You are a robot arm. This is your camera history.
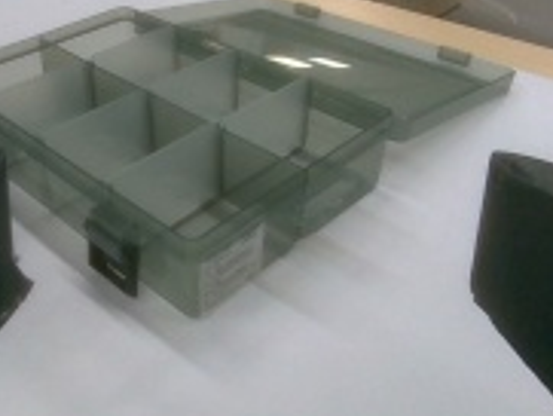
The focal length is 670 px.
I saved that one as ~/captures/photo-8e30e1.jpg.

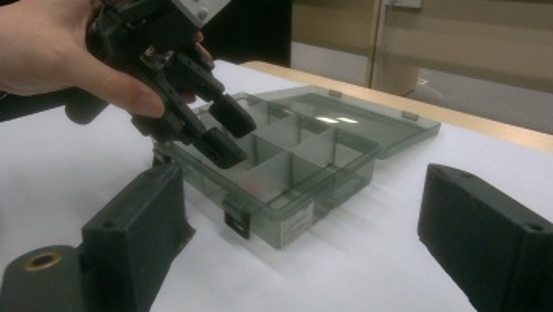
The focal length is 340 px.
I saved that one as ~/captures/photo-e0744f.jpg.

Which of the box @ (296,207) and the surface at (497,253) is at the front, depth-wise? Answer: Between the box @ (296,207) and the surface at (497,253), the lens is nearest to the surface at (497,253).
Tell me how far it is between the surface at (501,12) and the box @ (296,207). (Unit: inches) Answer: The distance separating the surface at (501,12) and the box @ (296,207) is roughly 61.5 inches.
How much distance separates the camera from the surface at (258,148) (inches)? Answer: In camera coordinates, the surface at (258,148) has a depth of 12.7 inches.
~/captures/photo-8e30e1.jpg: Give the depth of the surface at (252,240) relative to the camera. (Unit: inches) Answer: Along the camera's viewing axis, the surface at (252,240) is 10.0 inches out.
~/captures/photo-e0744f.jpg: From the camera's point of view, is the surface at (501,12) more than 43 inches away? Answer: yes
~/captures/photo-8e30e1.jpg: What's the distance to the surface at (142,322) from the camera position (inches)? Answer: The camera's distance to the surface at (142,322) comes out to 10.1 inches.
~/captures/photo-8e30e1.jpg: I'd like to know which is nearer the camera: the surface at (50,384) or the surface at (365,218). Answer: Looking at the surface at (50,384) and the surface at (365,218), what sits nearer the lens is the surface at (50,384).
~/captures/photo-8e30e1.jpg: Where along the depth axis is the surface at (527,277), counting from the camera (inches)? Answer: Looking through the camera, the surface at (527,277) is about 3.6 inches away.
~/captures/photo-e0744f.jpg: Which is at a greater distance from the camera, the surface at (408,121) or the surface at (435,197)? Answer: Of the surface at (408,121) and the surface at (435,197), the more distant from the viewpoint is the surface at (408,121).
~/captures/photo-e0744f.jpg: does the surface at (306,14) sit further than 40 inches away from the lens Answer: yes
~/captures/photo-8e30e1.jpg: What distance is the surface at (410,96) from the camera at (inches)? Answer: From the lens, the surface at (410,96) is about 15.9 inches away.
